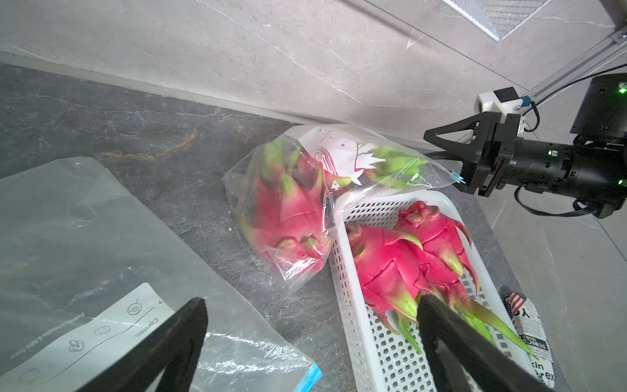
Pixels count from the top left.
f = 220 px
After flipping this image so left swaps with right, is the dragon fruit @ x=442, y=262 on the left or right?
Left
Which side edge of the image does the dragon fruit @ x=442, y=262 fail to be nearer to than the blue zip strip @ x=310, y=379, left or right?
Left
